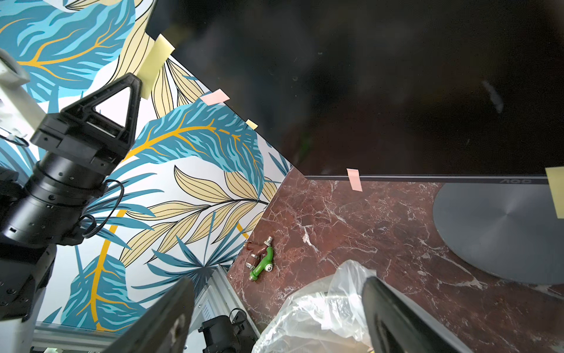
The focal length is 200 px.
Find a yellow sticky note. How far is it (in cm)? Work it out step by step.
Pixel: (161, 50)
Opposite edges: (141, 87), (166, 39)
Apparent span = √((166 - 141)² + (87 - 39)²) = 54 px
Physical span ≈ 6.4 cm
Depth = focal length · physical span / apparent span = 200 · 6.4 / 54 = 23.7 cm
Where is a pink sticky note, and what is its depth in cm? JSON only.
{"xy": [353, 172], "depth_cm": 35.3}
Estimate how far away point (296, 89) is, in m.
0.235
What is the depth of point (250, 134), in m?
0.732
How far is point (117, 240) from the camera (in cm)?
55.4
